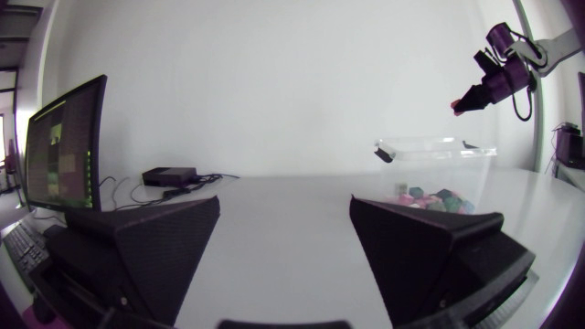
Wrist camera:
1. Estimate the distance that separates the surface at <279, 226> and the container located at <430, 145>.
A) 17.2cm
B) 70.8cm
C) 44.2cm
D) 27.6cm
C
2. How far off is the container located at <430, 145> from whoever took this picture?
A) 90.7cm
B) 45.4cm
B
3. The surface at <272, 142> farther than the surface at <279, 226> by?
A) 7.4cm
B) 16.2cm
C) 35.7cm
C
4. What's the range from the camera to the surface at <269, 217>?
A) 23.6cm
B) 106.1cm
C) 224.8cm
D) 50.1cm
D
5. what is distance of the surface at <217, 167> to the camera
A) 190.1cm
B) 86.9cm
B
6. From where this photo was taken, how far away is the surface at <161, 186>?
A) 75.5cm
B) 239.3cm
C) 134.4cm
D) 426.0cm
A
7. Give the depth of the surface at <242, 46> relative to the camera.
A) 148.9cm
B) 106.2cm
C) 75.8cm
C
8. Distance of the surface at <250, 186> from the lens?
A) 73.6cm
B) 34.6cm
A
